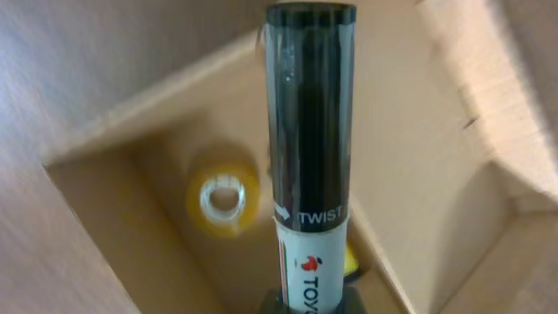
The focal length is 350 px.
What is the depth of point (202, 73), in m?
0.181
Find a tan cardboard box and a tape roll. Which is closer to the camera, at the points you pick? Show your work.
Tan cardboard box: pixel (462, 197), depth ~ 24.1 cm
Tape roll: pixel (222, 221), depth ~ 28.3 cm
Depths: 24.1 < 28.3
Answer: tan cardboard box
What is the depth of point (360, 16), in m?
0.216
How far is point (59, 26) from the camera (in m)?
0.266
